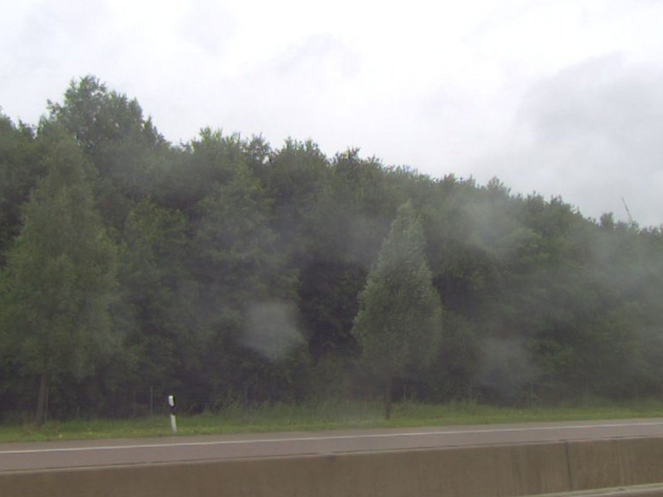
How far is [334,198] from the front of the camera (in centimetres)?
5244

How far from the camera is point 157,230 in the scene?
152 ft

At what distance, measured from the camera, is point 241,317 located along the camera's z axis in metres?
46.0

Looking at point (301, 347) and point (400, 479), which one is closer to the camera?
point (400, 479)

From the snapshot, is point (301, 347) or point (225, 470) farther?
point (301, 347)

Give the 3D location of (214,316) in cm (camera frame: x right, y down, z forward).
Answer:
(-637, 354, 4588)

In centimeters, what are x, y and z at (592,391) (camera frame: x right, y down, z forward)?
(1781, 953, 5976)

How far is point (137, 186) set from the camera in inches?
2204

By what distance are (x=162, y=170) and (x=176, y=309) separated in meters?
11.0

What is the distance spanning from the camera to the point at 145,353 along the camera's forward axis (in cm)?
4177

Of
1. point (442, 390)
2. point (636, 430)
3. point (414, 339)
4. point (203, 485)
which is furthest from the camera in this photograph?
point (442, 390)

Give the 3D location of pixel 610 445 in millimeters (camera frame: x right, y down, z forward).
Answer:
(2441, 1673, 7616)

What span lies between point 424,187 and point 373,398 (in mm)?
22900

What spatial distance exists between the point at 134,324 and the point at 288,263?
11851 mm

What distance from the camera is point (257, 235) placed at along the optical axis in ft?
162

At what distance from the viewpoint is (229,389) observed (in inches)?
1837

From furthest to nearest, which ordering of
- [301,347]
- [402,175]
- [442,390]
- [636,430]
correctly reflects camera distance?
[402,175] > [442,390] > [301,347] > [636,430]

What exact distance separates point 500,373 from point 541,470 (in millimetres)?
52488

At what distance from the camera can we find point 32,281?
3034 cm

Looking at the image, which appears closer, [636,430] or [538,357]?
[636,430]

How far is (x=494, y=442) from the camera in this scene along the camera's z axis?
6.84m

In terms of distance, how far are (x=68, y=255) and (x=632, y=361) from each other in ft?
144

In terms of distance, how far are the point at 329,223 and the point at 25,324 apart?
2610 centimetres
